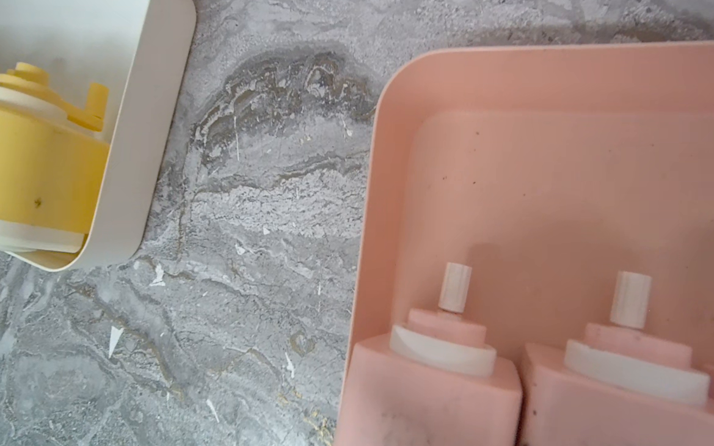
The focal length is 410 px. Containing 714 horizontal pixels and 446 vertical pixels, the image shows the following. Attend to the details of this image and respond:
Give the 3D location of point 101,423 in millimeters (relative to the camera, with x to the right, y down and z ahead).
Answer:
(-160, 118, 253)

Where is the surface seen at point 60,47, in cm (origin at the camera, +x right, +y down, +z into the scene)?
(-21.5, -11.8, 30.9)

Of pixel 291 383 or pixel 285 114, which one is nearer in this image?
pixel 291 383

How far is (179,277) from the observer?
0.820ft

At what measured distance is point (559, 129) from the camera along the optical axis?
7.49 inches

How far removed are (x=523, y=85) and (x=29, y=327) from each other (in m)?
0.341

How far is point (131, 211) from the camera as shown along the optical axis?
24.8 centimetres

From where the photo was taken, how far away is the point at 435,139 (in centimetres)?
20.9

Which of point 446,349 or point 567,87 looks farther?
point 567,87

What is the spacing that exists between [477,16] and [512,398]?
0.177 m

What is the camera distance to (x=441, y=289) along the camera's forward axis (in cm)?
19.5

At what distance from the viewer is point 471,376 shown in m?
0.118

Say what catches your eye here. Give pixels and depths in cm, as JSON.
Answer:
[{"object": "pink tray", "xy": [687, 174], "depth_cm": 17.1}, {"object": "pink sharpeners", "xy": [422, 445], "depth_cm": 11.4}]

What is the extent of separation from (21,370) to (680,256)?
0.392 m

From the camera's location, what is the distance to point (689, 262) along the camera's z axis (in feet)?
0.544

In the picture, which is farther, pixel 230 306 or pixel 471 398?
pixel 230 306

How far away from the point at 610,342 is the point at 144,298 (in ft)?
0.819

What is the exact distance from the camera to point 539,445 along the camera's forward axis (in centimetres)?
10.7
